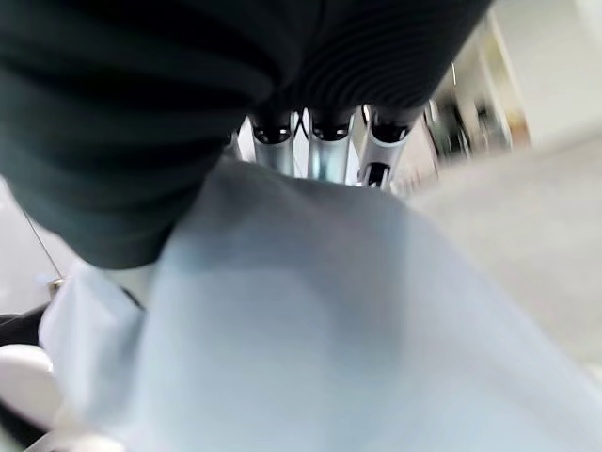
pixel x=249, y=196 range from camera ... 8 centimetres.
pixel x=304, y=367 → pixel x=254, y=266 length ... 3 centimetres.
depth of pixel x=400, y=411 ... 7 centimetres.
